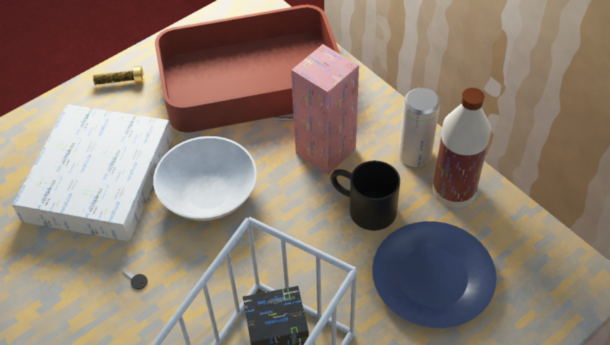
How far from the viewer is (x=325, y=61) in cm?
117.7

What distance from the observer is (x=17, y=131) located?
4.471 feet

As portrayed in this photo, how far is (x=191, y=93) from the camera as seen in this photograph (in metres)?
1.40

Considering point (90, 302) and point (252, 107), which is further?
point (252, 107)

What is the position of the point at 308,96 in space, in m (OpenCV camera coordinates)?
(0.006, -0.110, 1.181)

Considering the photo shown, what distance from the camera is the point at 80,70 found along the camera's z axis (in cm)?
264.3

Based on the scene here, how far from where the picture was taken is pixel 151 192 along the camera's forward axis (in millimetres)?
1278

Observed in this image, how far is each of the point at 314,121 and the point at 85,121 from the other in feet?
1.25

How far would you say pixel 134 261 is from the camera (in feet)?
3.94

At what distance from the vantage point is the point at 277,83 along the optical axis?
4.631ft

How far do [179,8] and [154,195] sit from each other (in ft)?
5.46

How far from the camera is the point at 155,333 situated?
1.13m

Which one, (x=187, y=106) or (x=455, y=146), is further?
(x=187, y=106)

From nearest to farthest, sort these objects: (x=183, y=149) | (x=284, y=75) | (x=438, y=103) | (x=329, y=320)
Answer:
1. (x=329, y=320)
2. (x=438, y=103)
3. (x=183, y=149)
4. (x=284, y=75)

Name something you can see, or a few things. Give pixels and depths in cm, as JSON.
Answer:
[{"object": "bowl", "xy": [205, 177], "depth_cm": 128.8}, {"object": "key", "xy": [137, 279], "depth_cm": 117.9}]

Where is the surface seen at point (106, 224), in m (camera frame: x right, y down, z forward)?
(-0.292, 0.077, 1.197)

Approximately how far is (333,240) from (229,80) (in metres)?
0.38

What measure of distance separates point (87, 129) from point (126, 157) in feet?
0.30
